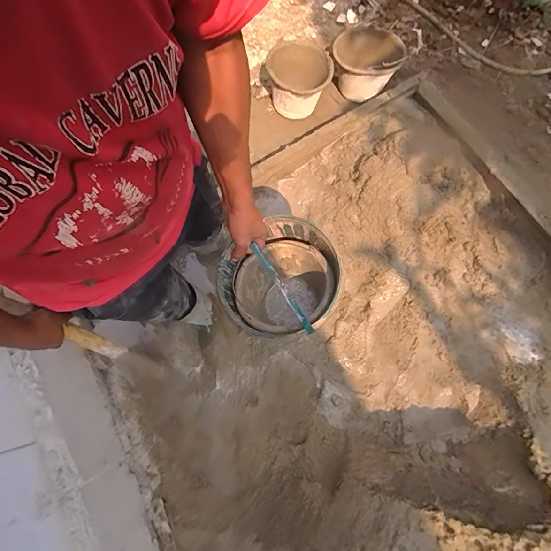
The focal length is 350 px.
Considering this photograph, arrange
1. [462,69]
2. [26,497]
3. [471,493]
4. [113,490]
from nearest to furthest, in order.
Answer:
1. [26,497]
2. [113,490]
3. [471,493]
4. [462,69]

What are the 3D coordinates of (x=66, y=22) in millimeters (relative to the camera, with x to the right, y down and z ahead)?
(-116, -140, 194)

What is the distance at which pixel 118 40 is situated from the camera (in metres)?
0.224

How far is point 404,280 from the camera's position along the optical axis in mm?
1333

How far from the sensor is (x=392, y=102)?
4.830ft

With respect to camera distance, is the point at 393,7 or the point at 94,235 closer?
the point at 94,235

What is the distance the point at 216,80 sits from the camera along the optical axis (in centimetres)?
43.4

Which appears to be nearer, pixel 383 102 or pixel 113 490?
pixel 113 490

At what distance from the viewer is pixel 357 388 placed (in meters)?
1.306

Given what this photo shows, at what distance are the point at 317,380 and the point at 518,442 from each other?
0.685 meters

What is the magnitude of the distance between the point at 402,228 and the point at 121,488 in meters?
1.226

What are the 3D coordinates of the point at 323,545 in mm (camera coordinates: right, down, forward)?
(138, 772, 1000)

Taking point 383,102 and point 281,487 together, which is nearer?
point 281,487

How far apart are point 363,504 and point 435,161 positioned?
117.4cm

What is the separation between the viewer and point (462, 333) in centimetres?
136.7

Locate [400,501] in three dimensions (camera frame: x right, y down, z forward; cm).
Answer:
(34.9, 62.9, 97.6)

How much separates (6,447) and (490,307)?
155.0 cm

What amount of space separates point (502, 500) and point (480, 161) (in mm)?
1200

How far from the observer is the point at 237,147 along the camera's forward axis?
1.620 feet

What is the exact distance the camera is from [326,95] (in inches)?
63.36

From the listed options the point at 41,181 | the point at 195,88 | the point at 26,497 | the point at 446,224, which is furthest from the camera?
the point at 446,224

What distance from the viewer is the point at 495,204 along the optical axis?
143.2 cm

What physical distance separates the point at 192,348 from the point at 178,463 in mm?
386
